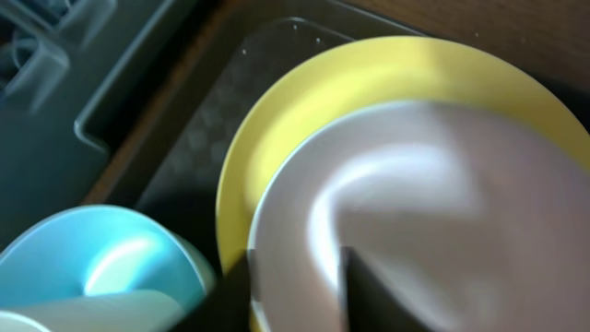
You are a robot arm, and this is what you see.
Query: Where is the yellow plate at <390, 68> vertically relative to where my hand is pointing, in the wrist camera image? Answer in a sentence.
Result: In gripper coordinates, the vertical delta from the gripper's pointing axis to the yellow plate at <390, 68> is 2.0 in up.
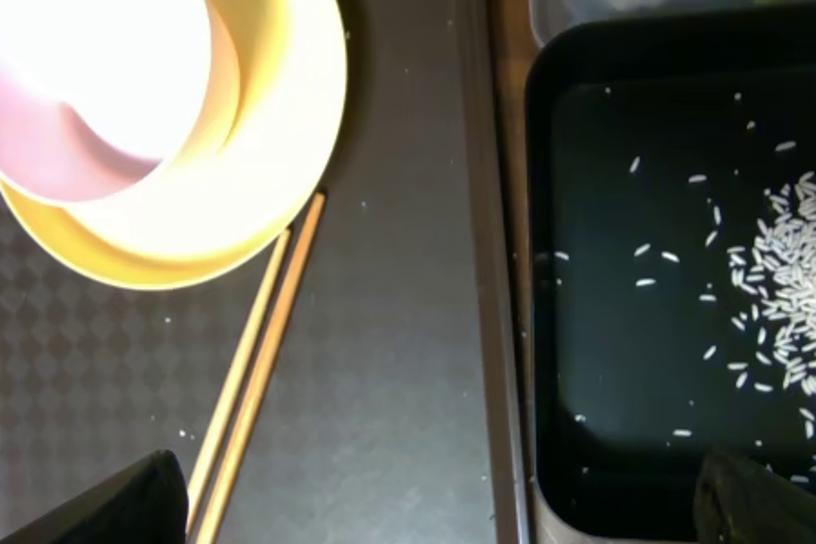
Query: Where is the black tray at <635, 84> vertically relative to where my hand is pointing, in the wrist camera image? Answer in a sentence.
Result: In gripper coordinates, the vertical delta from the gripper's pointing axis to the black tray at <635, 84> is 1.8 in up.
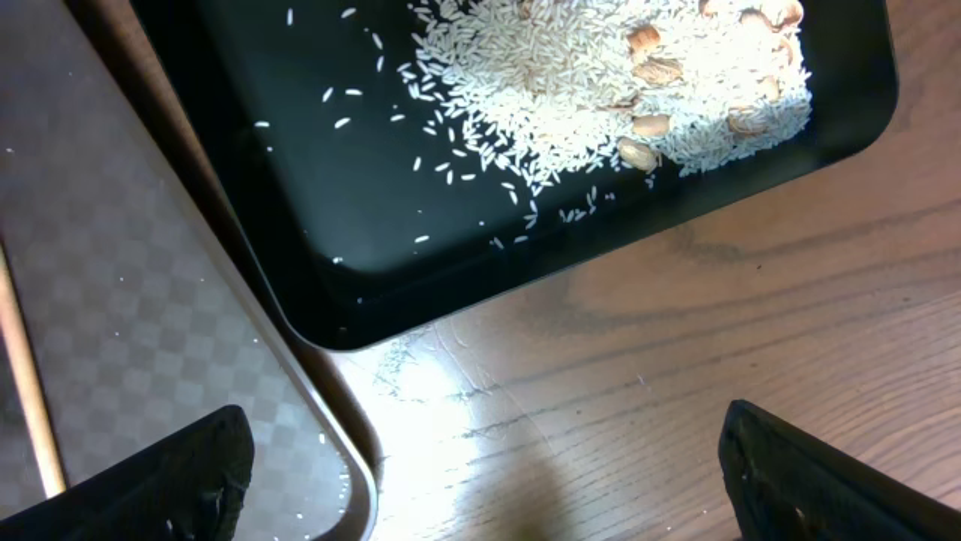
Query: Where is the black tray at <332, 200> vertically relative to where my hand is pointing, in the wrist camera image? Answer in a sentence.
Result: In gripper coordinates, the vertical delta from the gripper's pointing axis to the black tray at <332, 200> is 0.2 in up.
